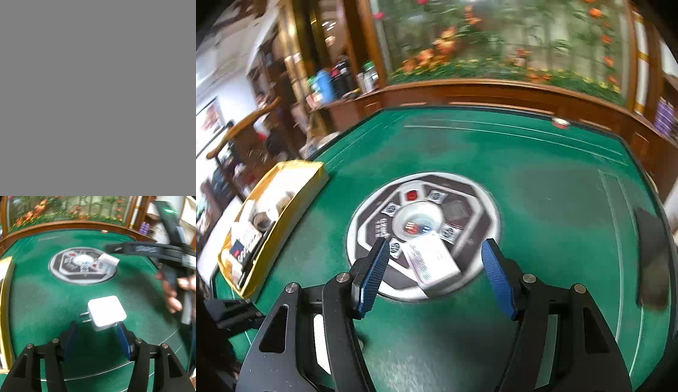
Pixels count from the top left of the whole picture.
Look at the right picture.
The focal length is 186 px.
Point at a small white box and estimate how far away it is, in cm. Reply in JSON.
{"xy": [432, 264], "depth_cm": 14.9}
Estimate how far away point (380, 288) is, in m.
0.169
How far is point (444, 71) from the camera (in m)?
1.110
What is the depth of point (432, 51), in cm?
103.4
